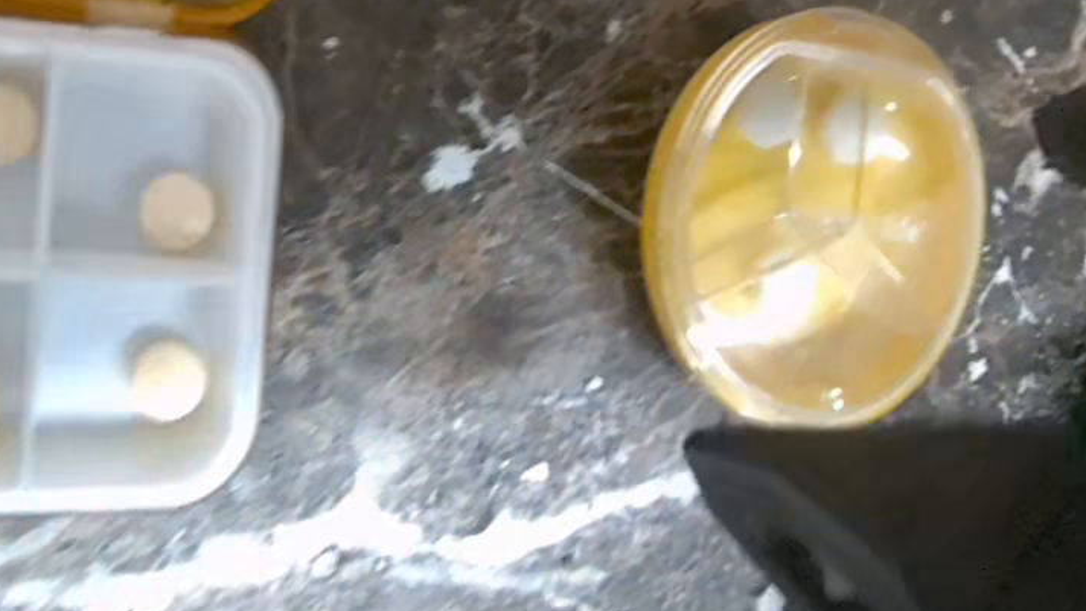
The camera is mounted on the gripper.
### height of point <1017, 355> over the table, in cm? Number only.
0.0

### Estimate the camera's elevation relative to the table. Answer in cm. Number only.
17.0

